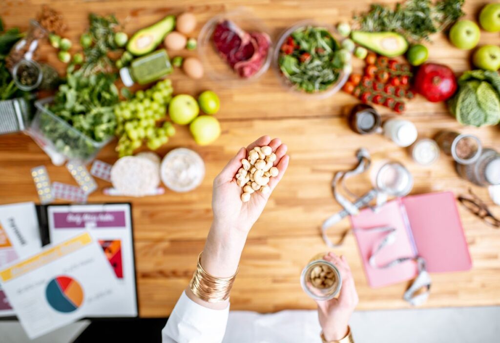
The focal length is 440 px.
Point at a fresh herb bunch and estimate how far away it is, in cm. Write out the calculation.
Location: (87, 104)
Edges: (70, 67), (104, 140)
Size in pixels = √((104 - 70)² + (140 - 67)²) = 81 px
Actual size ≈ 20.0 cm
Depth = focal length × actual size / size in pixels = 440 × 20.0 / 81 = 108.6 cm
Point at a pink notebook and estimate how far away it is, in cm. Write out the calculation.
Location: (413, 237)
Edges: (358, 246), (462, 230)
Size in pixels = √((462 - 358)² + (246 - 230)²) = 105 px
Actual size ≈ 27.5 cm
Depth = focal length × actual size / size in pixels = 440 × 27.5 / 105 = 115.2 cm
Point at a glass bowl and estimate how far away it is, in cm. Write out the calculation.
Location: (217, 61)
Edges: (218, 82), (244, 8)
Size in pixels = √((244 - 218)² + (82 - 8)²) = 78 px
Actual size ≈ 20.4 cm
Depth = focal length × actual size / size in pixels = 440 × 20.4 / 78 = 115.1 cm
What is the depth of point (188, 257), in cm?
119.4
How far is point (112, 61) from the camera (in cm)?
115.9
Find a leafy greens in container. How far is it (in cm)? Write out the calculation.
Location: (311, 59)
Edges: (294, 31), (328, 87)
Size in pixels = √((328 - 294)² + (87 - 31)²) = 66 px
Actual size ≈ 16.4 cm
Depth = focal length × actual size / size in pixels = 440 × 16.4 / 66 = 109.3 cm
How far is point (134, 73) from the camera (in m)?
1.124
